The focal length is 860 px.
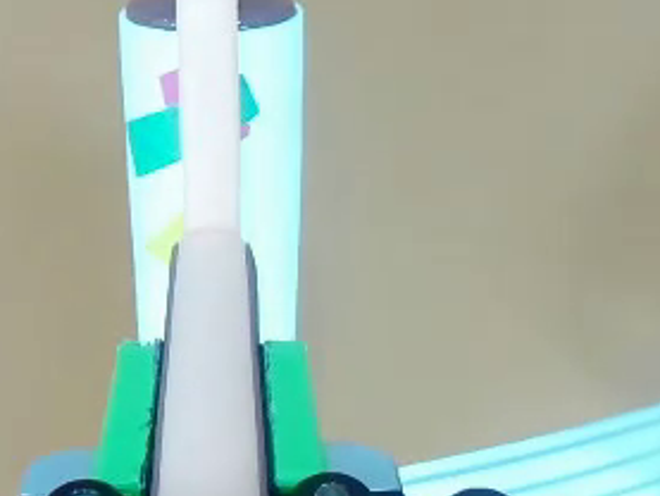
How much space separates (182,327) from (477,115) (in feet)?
1.06

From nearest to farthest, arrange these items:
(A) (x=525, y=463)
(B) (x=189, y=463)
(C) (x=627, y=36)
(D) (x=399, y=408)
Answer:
(B) (x=189, y=463), (C) (x=627, y=36), (D) (x=399, y=408), (A) (x=525, y=463)

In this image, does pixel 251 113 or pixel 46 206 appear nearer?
pixel 251 113

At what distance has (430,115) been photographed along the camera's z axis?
1.412ft

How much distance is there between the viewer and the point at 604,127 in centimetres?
44.7

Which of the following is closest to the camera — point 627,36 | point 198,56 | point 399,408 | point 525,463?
point 198,56

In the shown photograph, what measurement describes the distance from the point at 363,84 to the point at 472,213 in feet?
0.30

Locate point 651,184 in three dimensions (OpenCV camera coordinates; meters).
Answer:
(0.181, -0.032, 0.463)

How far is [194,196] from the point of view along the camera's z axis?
149 mm

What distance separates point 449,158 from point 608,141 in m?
0.09

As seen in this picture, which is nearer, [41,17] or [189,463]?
[189,463]

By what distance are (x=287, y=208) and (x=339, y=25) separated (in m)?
0.25

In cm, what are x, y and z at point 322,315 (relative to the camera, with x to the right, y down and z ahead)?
(-0.3, 3.6, 46.1)

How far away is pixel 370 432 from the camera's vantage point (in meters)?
0.49

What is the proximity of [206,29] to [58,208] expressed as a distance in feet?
0.99

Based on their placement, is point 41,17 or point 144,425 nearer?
point 144,425

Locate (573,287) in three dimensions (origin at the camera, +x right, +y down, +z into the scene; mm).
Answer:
(138, 24, 477)

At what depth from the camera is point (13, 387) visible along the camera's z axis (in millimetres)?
450

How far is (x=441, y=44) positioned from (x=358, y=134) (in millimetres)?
61

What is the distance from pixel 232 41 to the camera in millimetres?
144

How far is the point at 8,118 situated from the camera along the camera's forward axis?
15.74 inches

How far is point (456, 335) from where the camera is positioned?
0.48m

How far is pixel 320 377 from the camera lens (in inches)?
18.64
